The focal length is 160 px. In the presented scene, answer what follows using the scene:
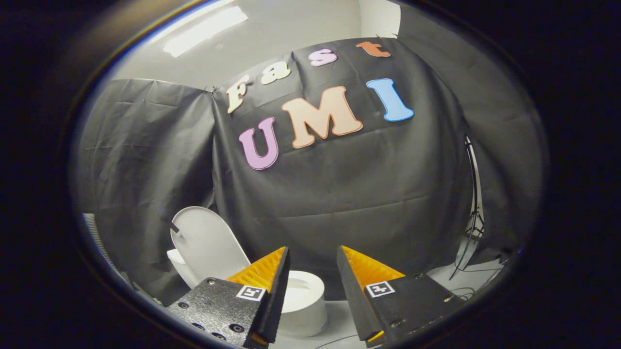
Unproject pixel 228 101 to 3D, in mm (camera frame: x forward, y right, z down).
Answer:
(1013, -727, -741)

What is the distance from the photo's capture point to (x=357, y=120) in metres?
0.67

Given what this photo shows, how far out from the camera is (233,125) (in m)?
0.96

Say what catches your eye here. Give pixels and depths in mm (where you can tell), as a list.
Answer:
- thin dark stand (473, 213)
- white round toilet bowl (305, 300)
- black cloth wall (368, 194): 631 mm
- white oval plastic toilet lid (206, 245)
- pale floor (340, 325)

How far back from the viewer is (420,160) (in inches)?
22.07

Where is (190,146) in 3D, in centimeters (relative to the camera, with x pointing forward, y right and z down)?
(82.8, -88.7, -26.2)

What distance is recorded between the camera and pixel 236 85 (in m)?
1.01

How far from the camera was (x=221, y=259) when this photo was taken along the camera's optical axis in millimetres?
558

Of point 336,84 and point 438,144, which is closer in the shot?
point 438,144

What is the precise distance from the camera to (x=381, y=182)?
61.7cm

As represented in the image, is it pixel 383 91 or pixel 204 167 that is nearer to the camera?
pixel 383 91

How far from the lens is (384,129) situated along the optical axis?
63.0 cm

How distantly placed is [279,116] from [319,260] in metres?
0.92

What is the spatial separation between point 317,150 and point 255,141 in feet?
1.37

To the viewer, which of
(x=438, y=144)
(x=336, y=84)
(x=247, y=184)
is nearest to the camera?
(x=438, y=144)

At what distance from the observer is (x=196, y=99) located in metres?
0.95

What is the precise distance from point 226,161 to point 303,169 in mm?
611

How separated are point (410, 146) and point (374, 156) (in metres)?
0.18
